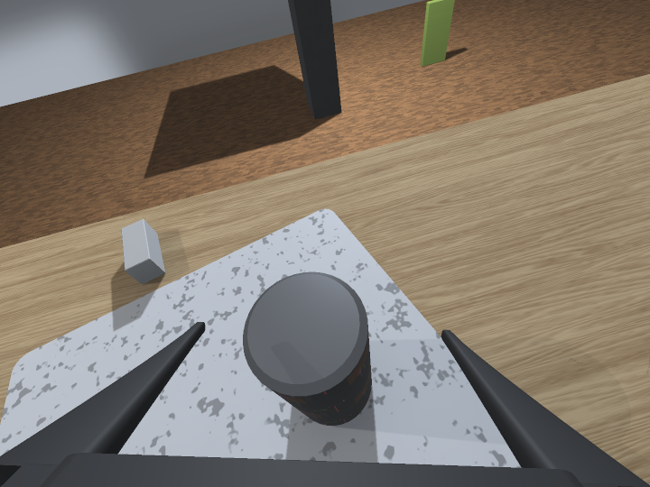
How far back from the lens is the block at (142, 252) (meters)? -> About 0.32m
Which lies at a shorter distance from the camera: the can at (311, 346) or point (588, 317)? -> The can at (311, 346)
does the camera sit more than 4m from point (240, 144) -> No
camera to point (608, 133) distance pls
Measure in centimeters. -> About 38cm
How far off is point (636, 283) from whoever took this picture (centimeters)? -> About 25cm
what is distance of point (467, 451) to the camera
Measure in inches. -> About 8in
